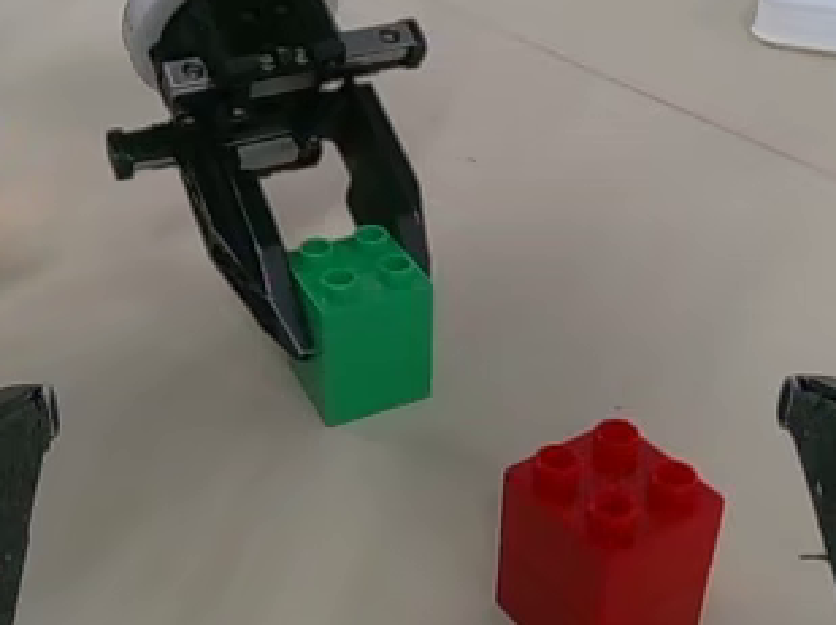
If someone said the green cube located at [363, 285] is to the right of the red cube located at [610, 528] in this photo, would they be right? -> no
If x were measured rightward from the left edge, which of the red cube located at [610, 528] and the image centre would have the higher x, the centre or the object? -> the object
